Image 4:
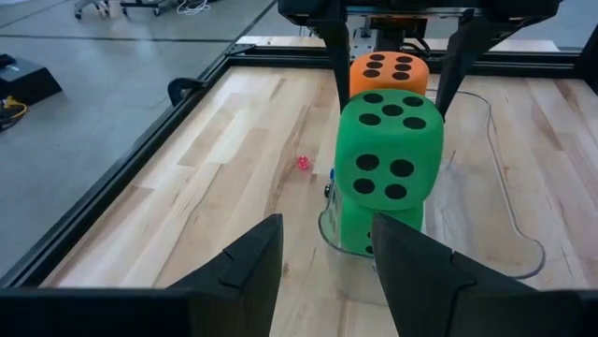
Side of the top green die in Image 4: right.
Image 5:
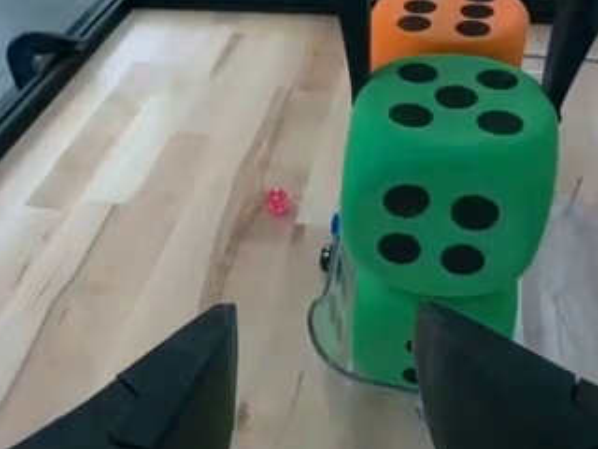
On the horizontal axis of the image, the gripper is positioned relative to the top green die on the left.
